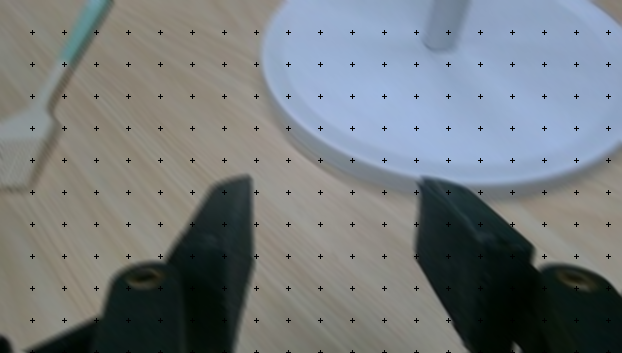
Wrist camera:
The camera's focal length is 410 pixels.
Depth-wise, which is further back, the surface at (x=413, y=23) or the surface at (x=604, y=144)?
the surface at (x=413, y=23)
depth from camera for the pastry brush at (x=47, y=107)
22.6 centimetres
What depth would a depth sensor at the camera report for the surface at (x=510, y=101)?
20.8 centimetres
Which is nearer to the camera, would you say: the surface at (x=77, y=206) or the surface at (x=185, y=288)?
the surface at (x=185, y=288)
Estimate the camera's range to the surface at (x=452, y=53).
23.3 centimetres
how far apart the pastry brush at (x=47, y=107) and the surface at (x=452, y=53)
23.2 centimetres
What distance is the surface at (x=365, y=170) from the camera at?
18.7 centimetres
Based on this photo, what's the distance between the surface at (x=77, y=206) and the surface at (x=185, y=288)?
14.8 centimetres
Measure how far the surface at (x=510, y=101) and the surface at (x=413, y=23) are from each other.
8.2 centimetres
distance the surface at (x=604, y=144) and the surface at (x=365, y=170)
10.9 centimetres
